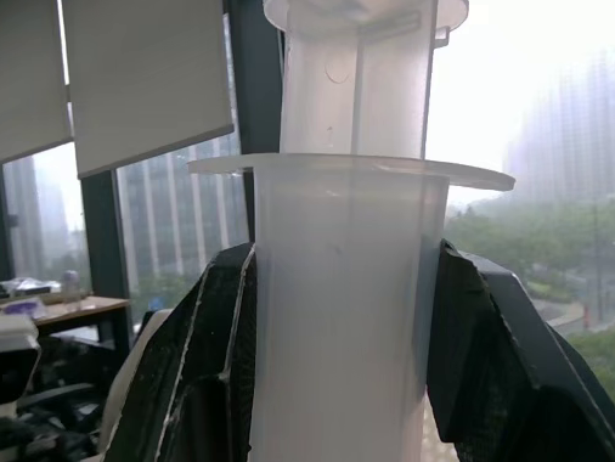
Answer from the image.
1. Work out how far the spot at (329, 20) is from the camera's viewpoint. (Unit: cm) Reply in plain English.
The camera sees the spot at (329, 20) at a depth of 8.6 cm.
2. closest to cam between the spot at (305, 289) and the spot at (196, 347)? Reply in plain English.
Of the spot at (305, 289) and the spot at (196, 347), the one in front from the camera's view is the spot at (196, 347).
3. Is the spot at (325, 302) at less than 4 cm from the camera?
no
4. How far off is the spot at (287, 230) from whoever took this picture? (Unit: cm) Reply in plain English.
The spot at (287, 230) lies at roughly 8.5 cm from the camera.
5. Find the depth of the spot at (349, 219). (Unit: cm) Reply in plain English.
Looking through the camera, the spot at (349, 219) is about 8.1 cm away.
